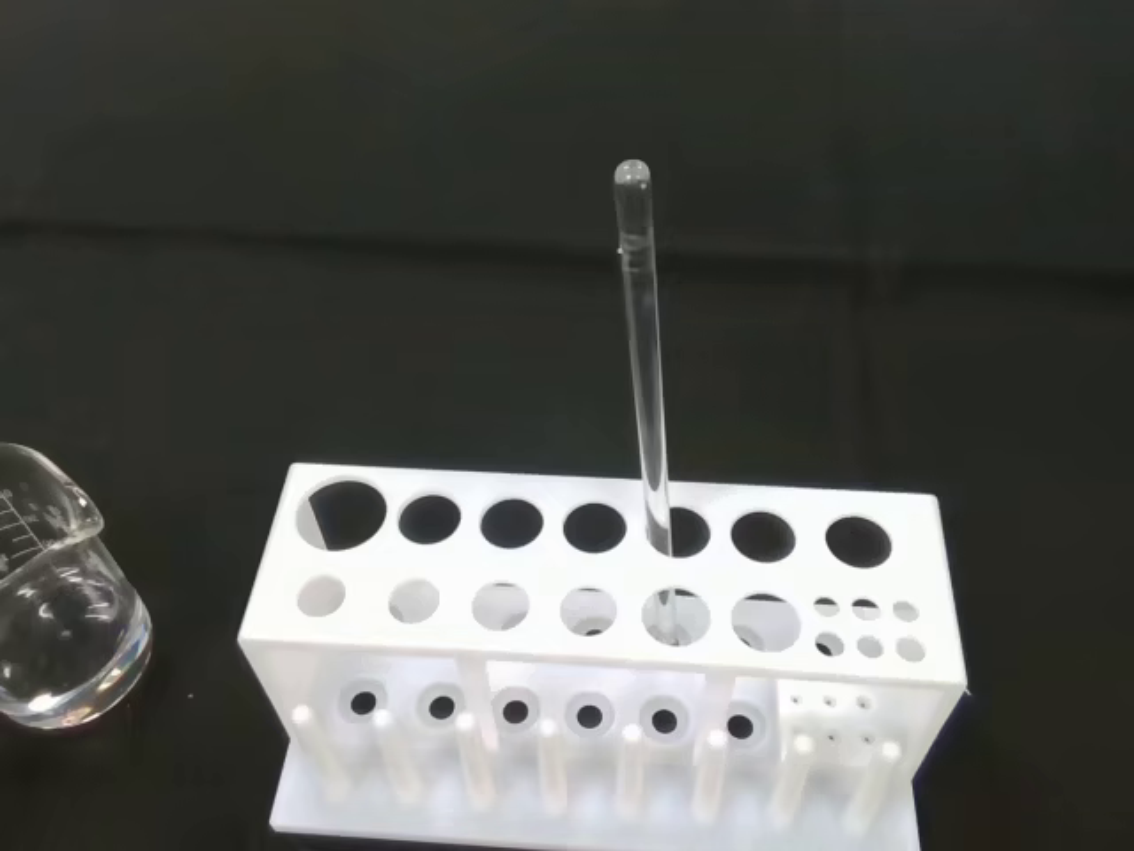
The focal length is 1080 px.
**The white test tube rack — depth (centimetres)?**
34.5

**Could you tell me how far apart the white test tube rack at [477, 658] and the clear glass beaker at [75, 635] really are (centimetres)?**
18.7

